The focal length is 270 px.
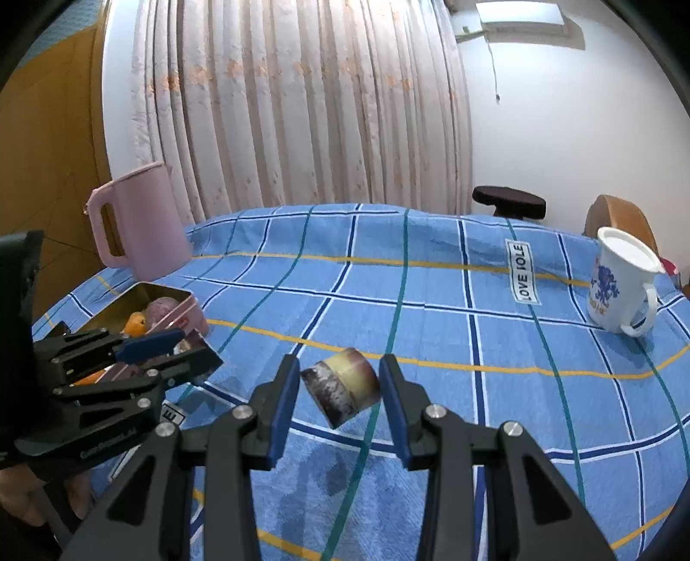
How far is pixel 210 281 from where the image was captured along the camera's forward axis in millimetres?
373

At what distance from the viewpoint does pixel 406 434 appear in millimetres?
70

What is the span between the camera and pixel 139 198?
352 mm

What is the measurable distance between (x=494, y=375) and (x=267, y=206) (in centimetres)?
120.5

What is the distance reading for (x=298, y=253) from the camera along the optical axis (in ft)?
1.289

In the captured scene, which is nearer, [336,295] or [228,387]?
[228,387]

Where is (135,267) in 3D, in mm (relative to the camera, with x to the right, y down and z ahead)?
(-393, -54, 403)

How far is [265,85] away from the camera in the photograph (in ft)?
2.928

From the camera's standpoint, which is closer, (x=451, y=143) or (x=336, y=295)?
(x=336, y=295)

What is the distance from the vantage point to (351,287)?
1.022 feet

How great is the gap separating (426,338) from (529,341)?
0.105 meters

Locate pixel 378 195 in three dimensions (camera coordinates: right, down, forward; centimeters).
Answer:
(25.3, -60.8, 151.0)

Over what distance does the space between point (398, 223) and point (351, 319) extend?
0.540ft

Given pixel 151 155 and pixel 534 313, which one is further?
pixel 151 155

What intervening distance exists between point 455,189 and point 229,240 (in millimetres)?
2162

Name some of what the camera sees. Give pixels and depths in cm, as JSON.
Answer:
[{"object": "dark stool", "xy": [509, 201], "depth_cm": 149.2}]

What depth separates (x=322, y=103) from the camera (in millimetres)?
1095

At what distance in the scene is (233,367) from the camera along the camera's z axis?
0.713 feet
